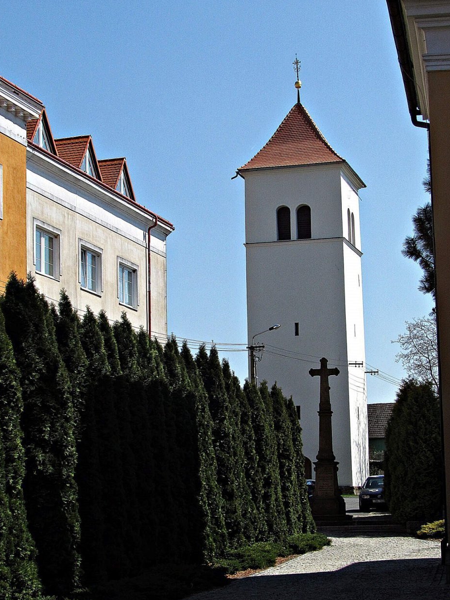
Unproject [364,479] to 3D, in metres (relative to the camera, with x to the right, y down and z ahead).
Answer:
(8.86, 11.43, 60.54)

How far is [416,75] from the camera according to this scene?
15.3m

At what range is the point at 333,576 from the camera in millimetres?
13520

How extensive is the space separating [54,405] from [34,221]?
16304mm

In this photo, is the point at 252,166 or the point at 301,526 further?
the point at 252,166

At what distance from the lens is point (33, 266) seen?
2674cm

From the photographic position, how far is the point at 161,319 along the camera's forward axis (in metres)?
34.5

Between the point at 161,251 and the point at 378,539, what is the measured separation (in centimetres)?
1707

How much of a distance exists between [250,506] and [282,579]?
386 centimetres

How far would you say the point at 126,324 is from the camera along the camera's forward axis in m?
14.0

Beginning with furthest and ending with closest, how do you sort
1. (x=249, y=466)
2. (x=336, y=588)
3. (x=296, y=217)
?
(x=296, y=217)
(x=249, y=466)
(x=336, y=588)

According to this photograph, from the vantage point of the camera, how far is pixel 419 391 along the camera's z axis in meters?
23.1

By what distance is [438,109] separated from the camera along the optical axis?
1264 centimetres

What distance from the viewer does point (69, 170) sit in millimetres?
28430

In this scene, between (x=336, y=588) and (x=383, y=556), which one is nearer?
(x=336, y=588)

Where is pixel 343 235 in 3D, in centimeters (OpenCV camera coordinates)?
(787, -429, 6343)

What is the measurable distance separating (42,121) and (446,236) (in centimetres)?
1820

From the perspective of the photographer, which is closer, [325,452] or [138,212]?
[325,452]

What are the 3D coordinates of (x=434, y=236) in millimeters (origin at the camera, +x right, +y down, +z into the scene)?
(2756, -840, 12571)

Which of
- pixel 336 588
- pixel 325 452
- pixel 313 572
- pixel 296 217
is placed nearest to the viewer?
pixel 336 588

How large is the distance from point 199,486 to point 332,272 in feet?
159

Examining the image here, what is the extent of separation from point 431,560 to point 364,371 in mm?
48198

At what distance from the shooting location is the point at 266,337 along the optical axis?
62576mm
